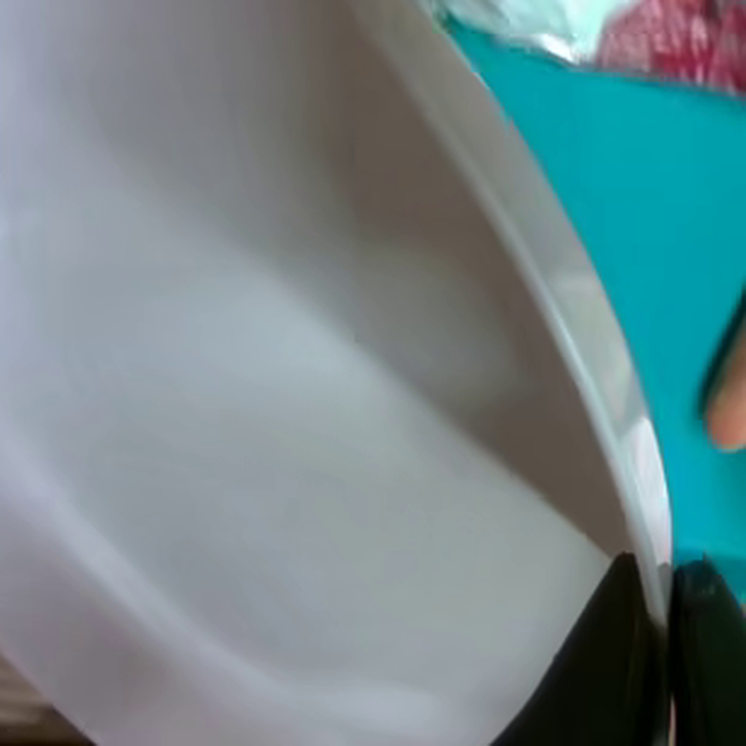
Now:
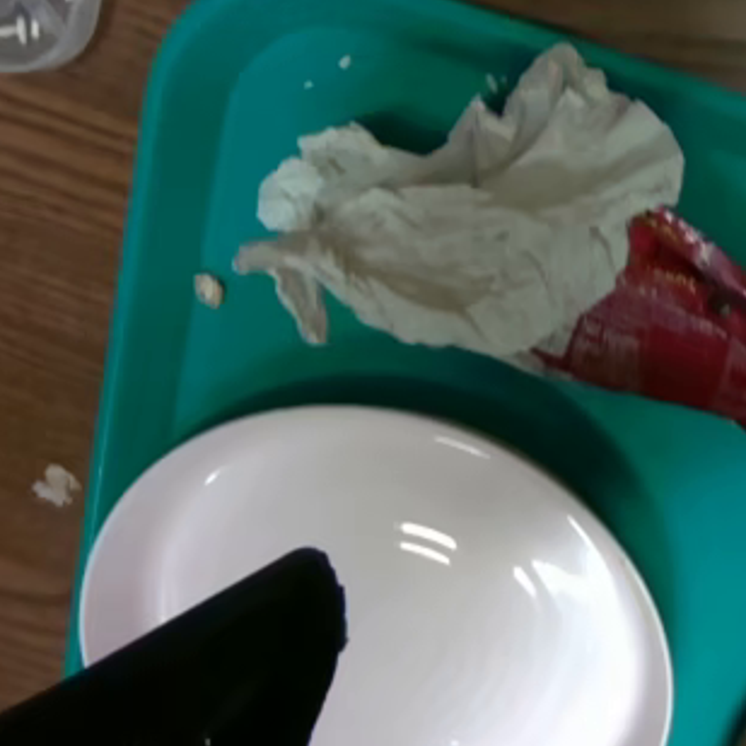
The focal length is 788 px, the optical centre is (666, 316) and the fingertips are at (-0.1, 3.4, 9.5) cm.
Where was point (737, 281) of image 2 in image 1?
out of view
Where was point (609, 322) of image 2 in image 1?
[629, 30]
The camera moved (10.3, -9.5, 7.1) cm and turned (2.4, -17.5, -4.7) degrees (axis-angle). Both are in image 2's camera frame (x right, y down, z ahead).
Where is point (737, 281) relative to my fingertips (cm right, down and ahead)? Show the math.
Same point in image 1: out of view, so can't triangulate
Estimated depth ≈ 21.4 cm
Right of the camera = (x - centre x) * depth / focal length = (737 - 666) * 21.4 / 788 = 1.9 cm
Down from the camera = (y - centre y) * depth / focal length = (281 - 316) * 21.4 / 788 = -1.0 cm
From the fingertips = (right, down, depth) - fingertips = (1.9, -1.0, 21.4) - (-0.1, 3.4, 9.5) = (2.0, -4.4, 11.9) cm
Between the fingers? no
